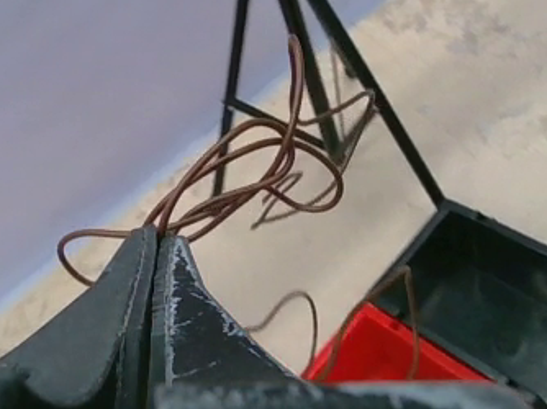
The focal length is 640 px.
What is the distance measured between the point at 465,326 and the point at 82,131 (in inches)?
17.97

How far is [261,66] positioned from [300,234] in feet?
0.898

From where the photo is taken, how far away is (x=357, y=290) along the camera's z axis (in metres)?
0.641

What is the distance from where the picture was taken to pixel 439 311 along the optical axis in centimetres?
60.7

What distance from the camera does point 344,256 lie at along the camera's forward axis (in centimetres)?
66.7

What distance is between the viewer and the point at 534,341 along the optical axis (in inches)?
22.48

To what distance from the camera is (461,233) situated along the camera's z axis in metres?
0.582

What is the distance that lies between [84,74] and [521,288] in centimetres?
49.0

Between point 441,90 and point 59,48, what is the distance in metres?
0.440

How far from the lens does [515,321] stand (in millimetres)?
585

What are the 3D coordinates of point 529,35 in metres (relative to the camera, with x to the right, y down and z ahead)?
(0.302, -0.203, 0.779)

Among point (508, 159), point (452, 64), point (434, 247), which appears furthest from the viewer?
point (452, 64)

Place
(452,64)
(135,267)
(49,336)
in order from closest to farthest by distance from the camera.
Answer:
(49,336), (135,267), (452,64)

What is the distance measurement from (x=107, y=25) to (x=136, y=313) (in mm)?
648

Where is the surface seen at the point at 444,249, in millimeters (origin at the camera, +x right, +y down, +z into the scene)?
(148, 38, 591)

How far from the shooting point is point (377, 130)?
75.5 centimetres

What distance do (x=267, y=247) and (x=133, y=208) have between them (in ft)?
0.637

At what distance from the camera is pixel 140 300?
99 mm

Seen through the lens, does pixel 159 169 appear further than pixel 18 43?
Yes

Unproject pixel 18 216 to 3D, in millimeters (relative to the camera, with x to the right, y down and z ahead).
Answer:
(-304, 15, 736)

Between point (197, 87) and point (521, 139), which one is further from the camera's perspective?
point (197, 87)

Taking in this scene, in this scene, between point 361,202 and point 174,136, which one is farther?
point 174,136

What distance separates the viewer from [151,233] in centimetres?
13.6
